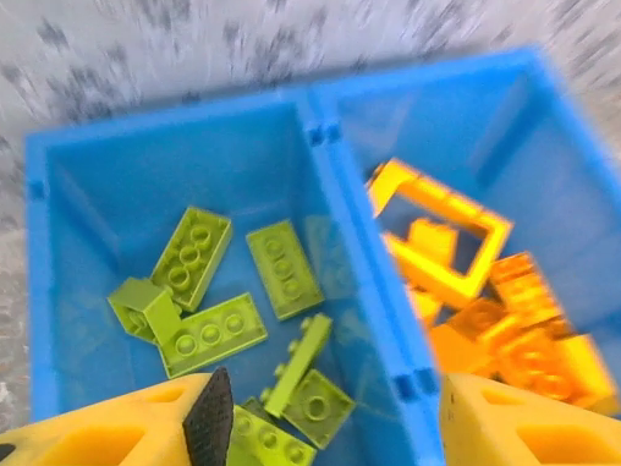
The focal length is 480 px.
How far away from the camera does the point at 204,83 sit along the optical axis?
0.298m

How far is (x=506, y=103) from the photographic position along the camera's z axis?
319mm

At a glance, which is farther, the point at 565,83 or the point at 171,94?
the point at 565,83

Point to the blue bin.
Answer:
(39, 292)

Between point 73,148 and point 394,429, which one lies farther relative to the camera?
point 73,148

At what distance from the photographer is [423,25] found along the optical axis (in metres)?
0.312

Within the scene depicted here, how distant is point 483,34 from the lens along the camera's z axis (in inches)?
13.39

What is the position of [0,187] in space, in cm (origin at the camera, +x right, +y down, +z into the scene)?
(-20.5, -3.0, 32.1)

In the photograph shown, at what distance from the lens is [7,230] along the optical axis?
349 millimetres

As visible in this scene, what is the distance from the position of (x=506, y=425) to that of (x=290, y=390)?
0.219 metres

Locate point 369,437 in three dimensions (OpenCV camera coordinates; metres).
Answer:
(0.033, 0.113, 0.267)

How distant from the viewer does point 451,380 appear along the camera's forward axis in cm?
8.5

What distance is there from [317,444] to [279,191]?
16.5 centimetres

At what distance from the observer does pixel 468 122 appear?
1.096ft

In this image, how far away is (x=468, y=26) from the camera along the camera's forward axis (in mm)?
327

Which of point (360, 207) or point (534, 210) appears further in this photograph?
point (534, 210)

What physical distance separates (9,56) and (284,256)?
19.3cm

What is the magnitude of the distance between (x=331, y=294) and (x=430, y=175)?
0.153m
